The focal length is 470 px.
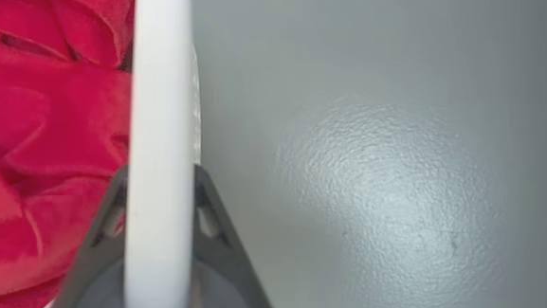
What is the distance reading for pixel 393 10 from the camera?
22.6 centimetres

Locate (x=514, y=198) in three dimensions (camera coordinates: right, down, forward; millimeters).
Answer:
(99, 19, 230)

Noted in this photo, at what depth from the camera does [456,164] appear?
0.228 m

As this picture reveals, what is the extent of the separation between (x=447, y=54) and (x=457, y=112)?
0.084 feet

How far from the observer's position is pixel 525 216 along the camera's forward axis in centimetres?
23.2

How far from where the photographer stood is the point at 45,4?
0.491 feet

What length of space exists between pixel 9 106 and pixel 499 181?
204mm

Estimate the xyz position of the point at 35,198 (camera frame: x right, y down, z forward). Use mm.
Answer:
(-79, 16, 144)

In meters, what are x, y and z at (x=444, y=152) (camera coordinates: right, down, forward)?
(0.071, -0.001, 0.227)

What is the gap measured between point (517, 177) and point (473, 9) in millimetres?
75

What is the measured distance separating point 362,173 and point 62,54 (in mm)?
140

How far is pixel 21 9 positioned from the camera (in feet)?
0.488

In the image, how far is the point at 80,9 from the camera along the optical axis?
0.149m

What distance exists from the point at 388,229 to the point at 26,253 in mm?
155

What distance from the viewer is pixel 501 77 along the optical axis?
230mm

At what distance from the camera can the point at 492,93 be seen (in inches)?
9.04

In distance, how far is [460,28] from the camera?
0.750 feet

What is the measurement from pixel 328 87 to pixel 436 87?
45 millimetres
